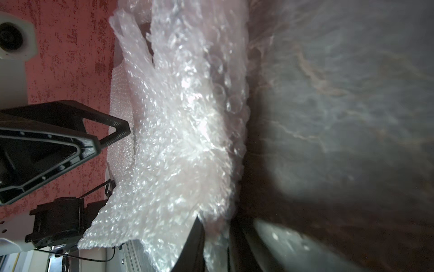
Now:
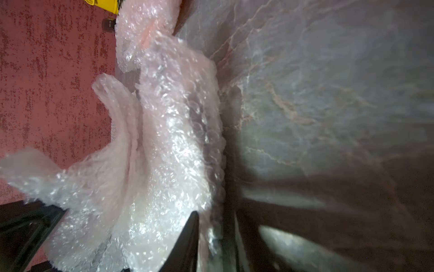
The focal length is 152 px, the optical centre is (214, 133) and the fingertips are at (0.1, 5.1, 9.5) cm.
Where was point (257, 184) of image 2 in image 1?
[266, 157]
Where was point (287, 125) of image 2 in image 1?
[311, 96]
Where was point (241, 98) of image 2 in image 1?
[261, 62]
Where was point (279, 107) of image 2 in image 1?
[306, 74]
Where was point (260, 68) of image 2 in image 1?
[289, 27]
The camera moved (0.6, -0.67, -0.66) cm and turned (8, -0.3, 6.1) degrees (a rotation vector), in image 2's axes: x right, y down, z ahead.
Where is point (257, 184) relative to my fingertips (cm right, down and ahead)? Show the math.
In image 1: (266, 157)
Lens distortion: small
With the camera's turn undone = (266, 157) rotated by (-8, 0.3, -6.1) degrees = (272, 173)
Disparity in x = 272 - 257 = 15 px
Pixels from centre = 272 - 214 = 58 px
Depth = (focal length × move right - pixels from centre × move ahead) / disparity = (152 × 0.6 - 58 × (-0.66)) / 15 = (91.2 - (-38.28)) / 15 = 129.48 / 15 = 8.6 cm
Right of the camera ≈ 2.5 cm
Down from the camera ≈ 2.7 cm
Offset = (right, down, depth) - fingertips = (2.5, 2.7, 8.6) - (0.1, 5.1, 9.5) = (2.4, -2.4, -0.9) cm
Would closing now pinch that exact spot? no
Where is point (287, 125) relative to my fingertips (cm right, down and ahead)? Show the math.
In image 1: (311, 96)
Lens distortion: small
With the camera's turn undone = (311, 96) rotated by (-8, 0.3, -6.1) degrees = (306, 108)
Disparity in x = 306 - 287 = 19 px
Pixels from centre = 306 - 214 = 92 px
Depth = (focal length × move right - pixels from centre × move ahead) / disparity = (152 × 0.6 - 92 × (-0.66)) / 19 = (91.2 - (-60.72)) / 19 = 151.92 / 19 = 8.0 cm
Right of the camera = (x - centre x) × depth / focal length = (287 - 214) × 8.0 / 152 = 3.8 cm
Down from the camera = (y - centre y) × depth / focal length = (125 - 133) × 8.0 / 152 = -0.4 cm
Offset = (right, down, depth) - fingertips = (3.8, -0.4, 8.0) - (0.1, 5.1, 9.5) = (3.7, -5.5, -1.5) cm
Would closing now pinch that exact spot? no
